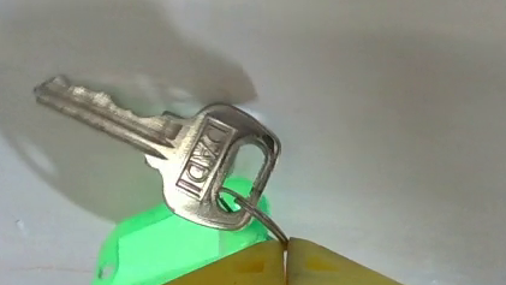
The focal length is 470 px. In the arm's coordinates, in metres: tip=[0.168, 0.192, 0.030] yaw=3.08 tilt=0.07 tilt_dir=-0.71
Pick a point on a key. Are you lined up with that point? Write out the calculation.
Key: pixel (194, 149)
Where the gripper would land: (289, 205)
Error right in the picture ≈ -0.020 m
Error up in the picture ≈ 0.019 m
Picture right, in the arm's axes = (cos(yaw), sin(yaw)) = (cos(3.08), sin(3.08)) = (-0.998, 0.062)
Picture up, in the arm's axes = (-sin(yaw), cos(yaw)) = (-0.062, -0.998)
Move = error right · picture right + error up · picture up = -0.020 · (-0.998, 0.062) + 0.019 · (-0.062, -0.998) = (0.019, -0.020) m
New position = tip + move = (0.168, 0.192) + (0.019, -0.020) = (0.187, 0.172) m
Distance to move = √(0.019² + (-0.020)²) = 0.028 m
Lined up (within 0.02 m)? 0.028 ≥ 0.02, so no
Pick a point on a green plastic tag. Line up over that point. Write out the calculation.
Green plastic tag: pixel (154, 247)
Where the gripper would land: (289, 205)
Error right in the picture ≈ -0.031 m
Error up in the picture ≈ -0.008 m
Picture right, in the arm's axes = (cos(yaw), sin(yaw)) = (cos(3.08), sin(3.08)) = (-0.998, 0.062)
Picture up, in the arm's axes = (-sin(yaw), cos(yaw)) = (-0.062, -0.998)
Move = error right · picture right + error up · picture up = -0.031 · (-0.998, 0.062) + (-0.008) · (-0.062, -0.998) = (0.031, 0.006) m
New position = tip + move = (0.168, 0.192) + (0.031, 0.006) = (0.199, 0.198) m
Distance to move = √(0.031² + 0.006²) = 0.032 m
Lined up to begin with (within 0.02 m)? 0.032 ≥ 0.02, so no
